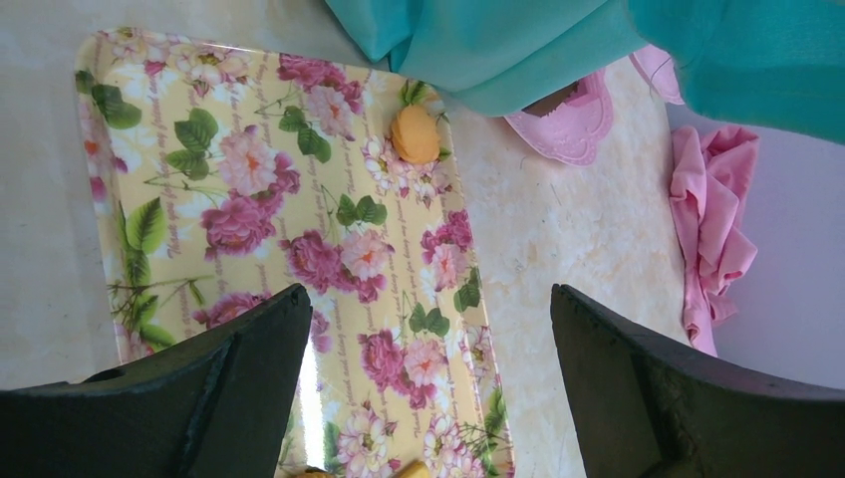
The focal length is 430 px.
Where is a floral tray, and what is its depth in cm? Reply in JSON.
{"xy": [259, 194], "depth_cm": 22.5}
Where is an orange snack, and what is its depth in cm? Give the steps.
Location: (415, 134)
Endpoints: (407, 107), (422, 164)
Apparent size = sqrt((422 - 407)**2 + (164 - 107)**2) = 59 px
Actual size ~ 3.8 cm
Distance = focal length * actual size / apparent size = 430 * 3.8 / 59 = 27.7 cm
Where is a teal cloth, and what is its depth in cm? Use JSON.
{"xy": [500, 52], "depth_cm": 20.1}
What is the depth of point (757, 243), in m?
0.664
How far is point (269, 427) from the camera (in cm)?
11.1
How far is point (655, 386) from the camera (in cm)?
7.9
